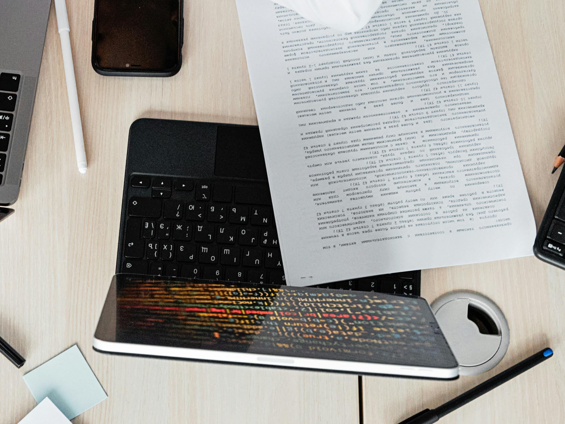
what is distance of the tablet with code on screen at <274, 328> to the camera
58.2 centimeters

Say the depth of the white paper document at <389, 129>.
71.7 centimeters

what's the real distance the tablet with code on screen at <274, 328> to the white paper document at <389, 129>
23.5 centimeters

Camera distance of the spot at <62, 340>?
70.6 centimeters

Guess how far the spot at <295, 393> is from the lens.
68.9 centimeters

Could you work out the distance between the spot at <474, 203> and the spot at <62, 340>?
36.3 centimeters

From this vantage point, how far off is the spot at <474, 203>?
70.6 centimeters

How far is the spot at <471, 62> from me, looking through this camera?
72.8 centimeters

